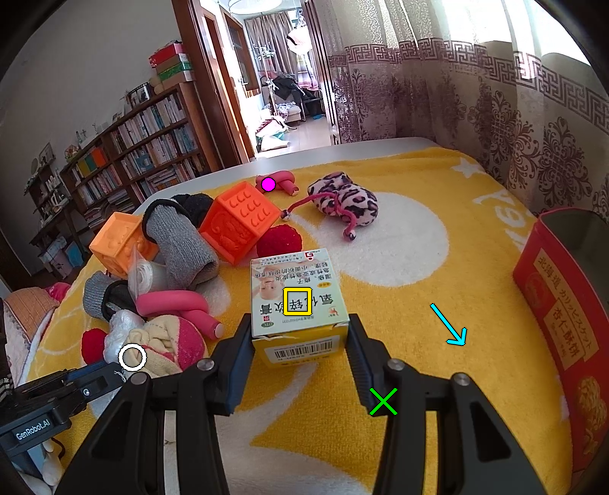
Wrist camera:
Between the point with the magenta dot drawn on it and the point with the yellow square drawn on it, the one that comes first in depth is the point with the yellow square drawn on it.
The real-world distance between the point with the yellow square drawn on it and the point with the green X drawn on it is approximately 6.1 cm.
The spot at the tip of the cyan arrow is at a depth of 12.2 cm.
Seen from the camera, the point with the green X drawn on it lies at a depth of 6.4 cm.
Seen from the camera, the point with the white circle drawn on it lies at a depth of 10.9 cm.
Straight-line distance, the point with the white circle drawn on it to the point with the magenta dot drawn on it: 29.1 cm.
